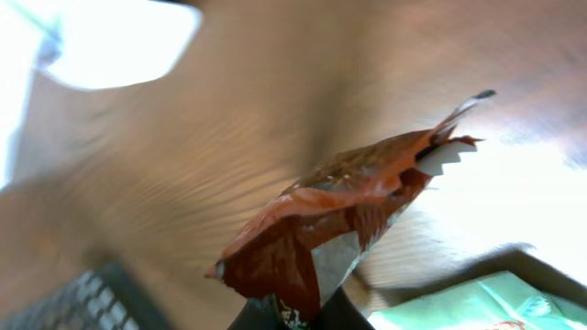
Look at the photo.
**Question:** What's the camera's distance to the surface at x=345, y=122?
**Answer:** 191 millimetres

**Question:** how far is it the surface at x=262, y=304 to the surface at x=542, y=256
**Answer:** 182 millimetres

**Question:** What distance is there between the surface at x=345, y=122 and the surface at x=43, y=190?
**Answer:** 644 millimetres

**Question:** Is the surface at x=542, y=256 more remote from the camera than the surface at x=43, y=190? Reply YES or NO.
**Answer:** NO

